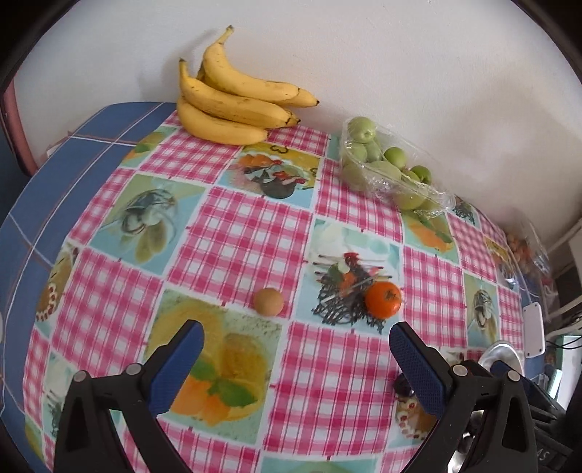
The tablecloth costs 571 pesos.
(1) For the log: distance between the point at (129, 130) and the brown fruit at pixel (268, 301) (m)? Answer in JSON.
Solution: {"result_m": 0.395}
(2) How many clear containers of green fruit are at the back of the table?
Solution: Just one
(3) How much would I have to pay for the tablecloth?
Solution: The tablecloth costs 571 pesos.
(4) Give me the depth of the point at (270, 415). (Unit: m) Answer in JSON.
Solution: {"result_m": 0.151}
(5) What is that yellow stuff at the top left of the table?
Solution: It is a bunch of bananas.
(6) Which is at a greater distance from the camera, the point at (159, 274) or the point at (129, 130)? Answer in JSON.
Solution: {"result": "point at (129, 130)"}
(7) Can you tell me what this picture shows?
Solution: A robot gripper is over a table with a pink checked, fruit-patterned tablecloth that holds bananas, a container of green fruit, and a few small round items.
(8) Give me the range from the camera to the point at (373, 415). (Unit: m) Answer in JSON.
Solution: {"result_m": 0.165}
